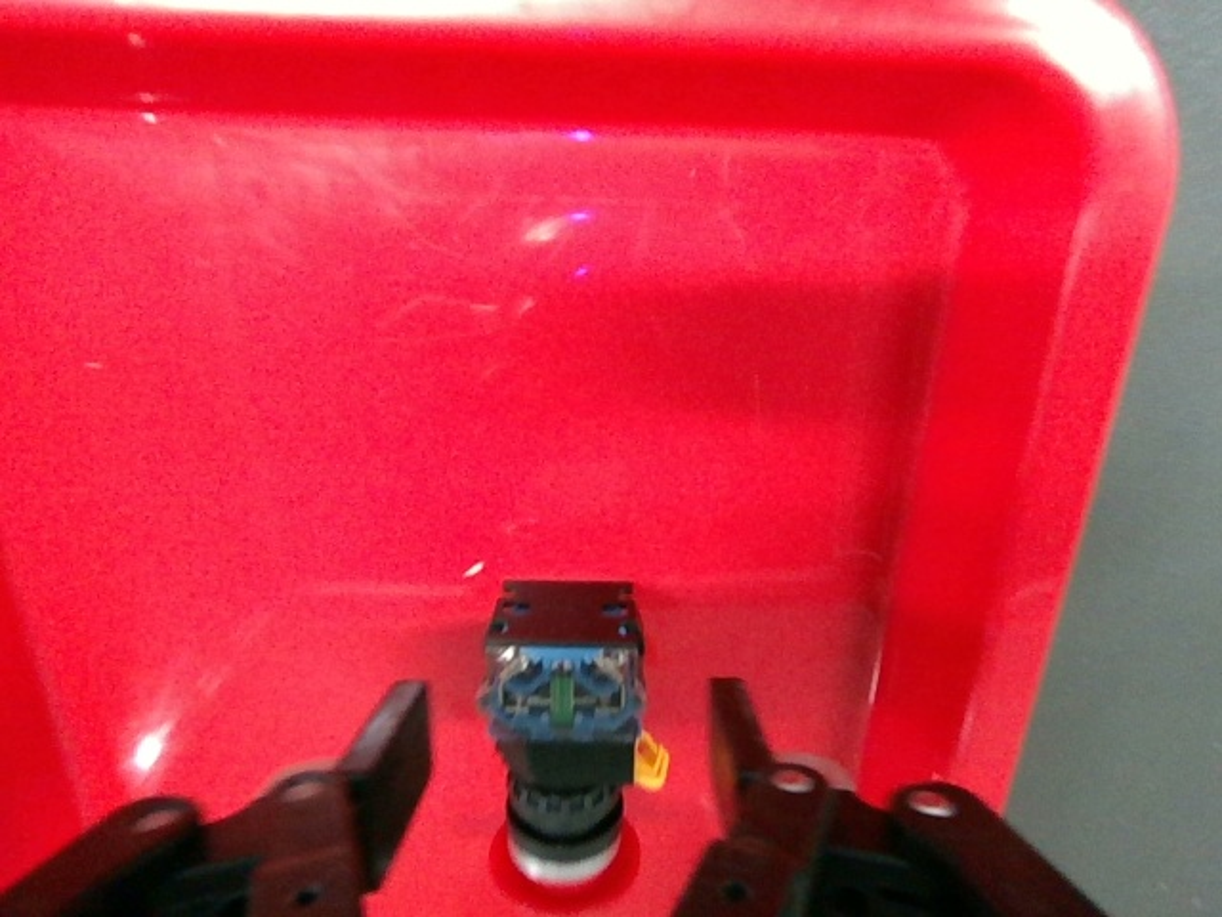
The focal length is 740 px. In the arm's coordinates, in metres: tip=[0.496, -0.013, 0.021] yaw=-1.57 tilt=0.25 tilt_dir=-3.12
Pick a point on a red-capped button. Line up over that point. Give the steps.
Red-capped button: pixel (564, 711)
Where the gripper would land: (570, 746)
Offset right in the image ≈ -0.001 m
Offset up in the image ≈ 0.010 m
Image right, in the arm's axes = (cos(yaw), sin(yaw)) = (cos(-1.57), sin(-1.57)) = (0.001, -1.000)
Image up, in the arm's axes = (-sin(yaw), cos(yaw)) = (1.000, 0.001)
Move = offset right · image right + offset up · image up = -0.001 · (0.001, -1.000) + 0.010 · (1.000, 0.001) = (0.010, 0.001) m
Goal = tip + move = (0.496, -0.013) + (0.010, 0.001) = (0.506, -0.012) m
Distance to move = √(0.010² + 0.001²) = 0.010 m
Lined up already (within 0.02 m)? 0.010 < 0.02, so yes
